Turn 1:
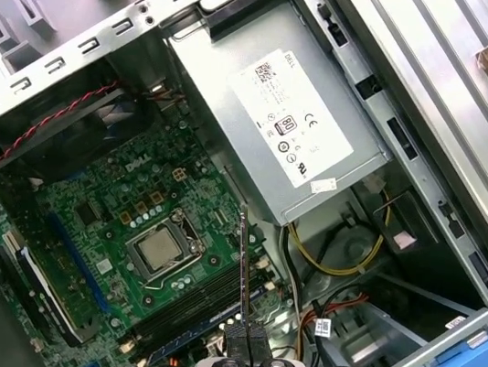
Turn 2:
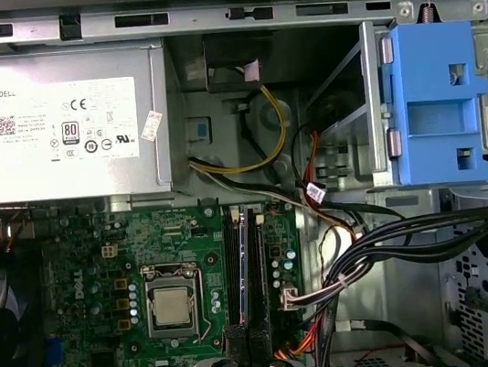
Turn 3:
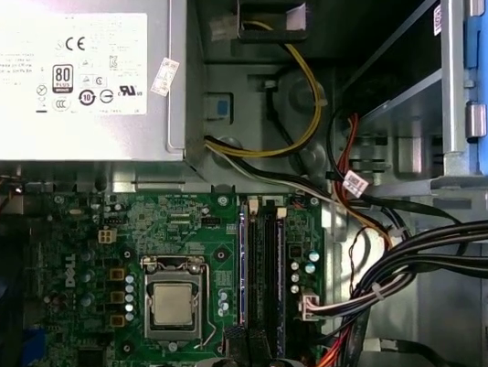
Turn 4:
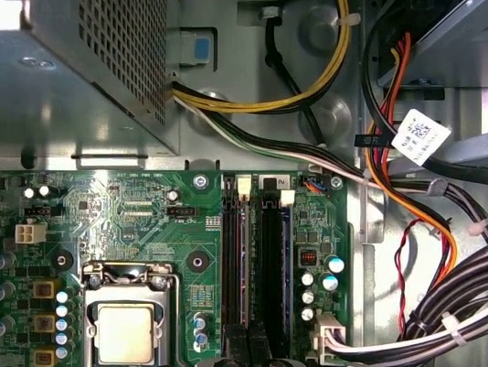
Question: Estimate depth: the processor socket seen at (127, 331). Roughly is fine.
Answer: about 183 mm

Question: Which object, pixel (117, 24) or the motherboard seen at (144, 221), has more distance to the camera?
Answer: the motherboard seen at (144, 221)

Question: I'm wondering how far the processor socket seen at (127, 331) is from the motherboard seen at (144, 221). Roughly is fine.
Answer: about 58 mm

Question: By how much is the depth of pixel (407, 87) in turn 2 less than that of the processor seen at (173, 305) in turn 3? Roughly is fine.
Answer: 89 mm

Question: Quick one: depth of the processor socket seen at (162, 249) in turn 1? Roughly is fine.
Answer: about 344 mm

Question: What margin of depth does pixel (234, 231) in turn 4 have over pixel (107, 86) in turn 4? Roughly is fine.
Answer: about 93 mm

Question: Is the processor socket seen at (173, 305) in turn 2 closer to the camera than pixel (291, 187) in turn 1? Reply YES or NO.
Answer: NO

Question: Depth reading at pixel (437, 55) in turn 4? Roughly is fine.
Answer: about 164 mm

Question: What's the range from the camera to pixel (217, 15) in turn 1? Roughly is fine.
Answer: about 214 mm

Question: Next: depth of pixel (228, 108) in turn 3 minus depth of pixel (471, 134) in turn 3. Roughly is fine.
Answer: about 154 mm

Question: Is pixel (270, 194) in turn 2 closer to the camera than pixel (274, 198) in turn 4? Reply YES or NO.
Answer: NO

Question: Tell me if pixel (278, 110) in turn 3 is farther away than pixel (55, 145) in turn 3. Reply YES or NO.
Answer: YES

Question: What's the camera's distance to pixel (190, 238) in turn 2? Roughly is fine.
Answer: about 326 mm

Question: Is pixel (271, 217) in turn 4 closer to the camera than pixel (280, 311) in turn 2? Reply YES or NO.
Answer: YES

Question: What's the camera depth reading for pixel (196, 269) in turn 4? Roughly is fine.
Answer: about 191 mm

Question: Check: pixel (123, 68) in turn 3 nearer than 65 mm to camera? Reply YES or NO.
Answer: NO

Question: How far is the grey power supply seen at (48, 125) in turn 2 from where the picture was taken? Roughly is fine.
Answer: about 185 mm

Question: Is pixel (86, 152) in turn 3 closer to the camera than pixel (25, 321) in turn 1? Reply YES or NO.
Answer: YES

